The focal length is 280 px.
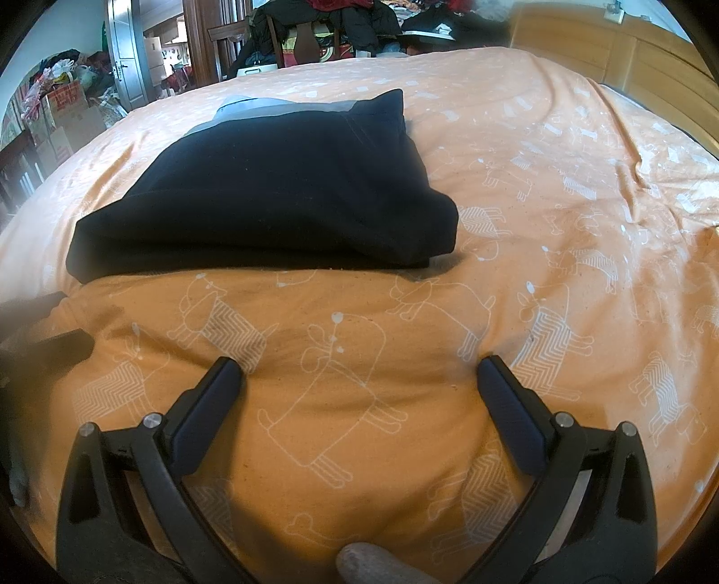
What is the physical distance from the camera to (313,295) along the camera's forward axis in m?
0.13

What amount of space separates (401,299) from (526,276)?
7.7 centimetres

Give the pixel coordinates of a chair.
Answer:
(310,40)

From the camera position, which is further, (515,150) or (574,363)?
(515,150)

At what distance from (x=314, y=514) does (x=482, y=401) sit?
82 millimetres

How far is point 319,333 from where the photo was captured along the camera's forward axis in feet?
0.39

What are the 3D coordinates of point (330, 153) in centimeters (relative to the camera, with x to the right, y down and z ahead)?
(-1.8, -10.2, 18.5)

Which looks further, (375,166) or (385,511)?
(375,166)

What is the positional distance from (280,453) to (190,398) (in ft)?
0.13

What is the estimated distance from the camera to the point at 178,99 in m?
0.69

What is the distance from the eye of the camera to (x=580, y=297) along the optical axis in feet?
0.40

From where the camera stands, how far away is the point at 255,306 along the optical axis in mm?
127

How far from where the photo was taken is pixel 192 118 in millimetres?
436

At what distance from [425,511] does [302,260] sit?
0.13m

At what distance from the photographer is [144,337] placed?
0.12 metres

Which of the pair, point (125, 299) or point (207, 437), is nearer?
point (207, 437)

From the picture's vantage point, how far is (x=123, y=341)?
115 mm

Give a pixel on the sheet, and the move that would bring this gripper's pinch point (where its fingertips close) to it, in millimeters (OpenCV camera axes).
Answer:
[561,215], offset (174, -102, 51)

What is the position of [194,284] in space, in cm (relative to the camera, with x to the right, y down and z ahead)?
(-8.9, -0.5, 13.7)
